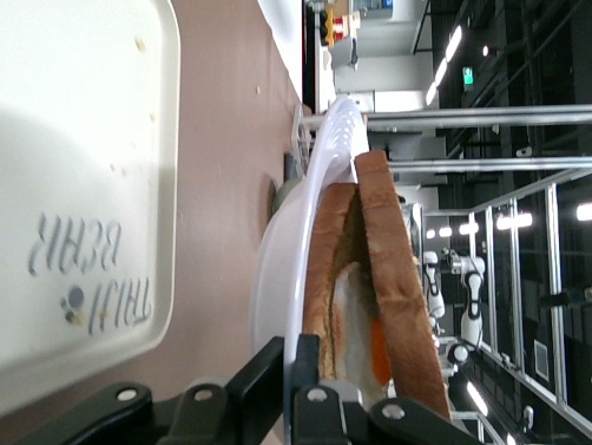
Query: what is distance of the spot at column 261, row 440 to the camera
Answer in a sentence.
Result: Looking through the camera, the spot at column 261, row 440 is about 128 mm away.
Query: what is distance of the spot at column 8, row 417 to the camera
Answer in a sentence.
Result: Looking through the camera, the spot at column 8, row 417 is about 214 mm away.
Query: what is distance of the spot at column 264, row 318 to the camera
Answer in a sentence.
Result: Looking through the camera, the spot at column 264, row 318 is about 172 mm away.
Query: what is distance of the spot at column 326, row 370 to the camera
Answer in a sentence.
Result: Looking through the camera, the spot at column 326, row 370 is about 172 mm away.
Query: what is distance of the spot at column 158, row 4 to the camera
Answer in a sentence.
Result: Looking through the camera, the spot at column 158, row 4 is about 352 mm away.
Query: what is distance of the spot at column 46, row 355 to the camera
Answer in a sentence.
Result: Looking through the camera, the spot at column 46, row 355 is about 236 mm away.
